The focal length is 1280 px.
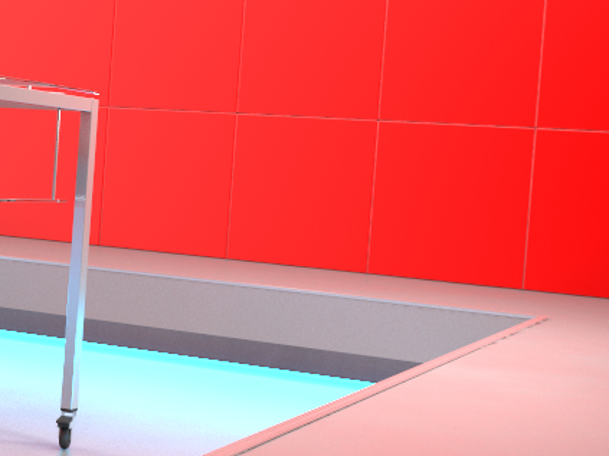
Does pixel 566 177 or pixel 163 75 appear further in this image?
pixel 163 75

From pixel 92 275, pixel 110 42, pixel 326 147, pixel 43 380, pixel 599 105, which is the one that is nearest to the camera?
pixel 43 380

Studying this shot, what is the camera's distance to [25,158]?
4.64m

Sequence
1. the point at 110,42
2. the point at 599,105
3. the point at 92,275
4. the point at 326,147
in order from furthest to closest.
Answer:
the point at 110,42 → the point at 326,147 → the point at 599,105 → the point at 92,275

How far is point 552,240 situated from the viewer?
399cm

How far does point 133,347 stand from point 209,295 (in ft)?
1.43

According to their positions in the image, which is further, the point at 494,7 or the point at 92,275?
the point at 494,7

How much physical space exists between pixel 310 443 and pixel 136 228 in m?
3.07

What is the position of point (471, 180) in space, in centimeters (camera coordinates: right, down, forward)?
(52, -15, 407)

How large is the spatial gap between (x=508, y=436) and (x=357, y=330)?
1.73 metres

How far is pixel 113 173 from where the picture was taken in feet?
14.8

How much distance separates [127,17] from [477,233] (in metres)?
1.45

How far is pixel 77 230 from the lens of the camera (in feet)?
7.95

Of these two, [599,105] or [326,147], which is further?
[326,147]

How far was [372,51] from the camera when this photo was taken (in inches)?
164

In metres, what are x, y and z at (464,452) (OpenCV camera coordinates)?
(0.18, 0.26, 1.51)

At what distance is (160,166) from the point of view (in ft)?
14.6

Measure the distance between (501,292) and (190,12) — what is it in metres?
1.46

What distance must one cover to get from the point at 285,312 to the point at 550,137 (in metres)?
1.09

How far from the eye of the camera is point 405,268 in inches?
163

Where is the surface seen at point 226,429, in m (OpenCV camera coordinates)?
(-0.17, 0.43, 2.75)

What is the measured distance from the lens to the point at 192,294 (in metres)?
3.53

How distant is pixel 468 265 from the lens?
160 inches
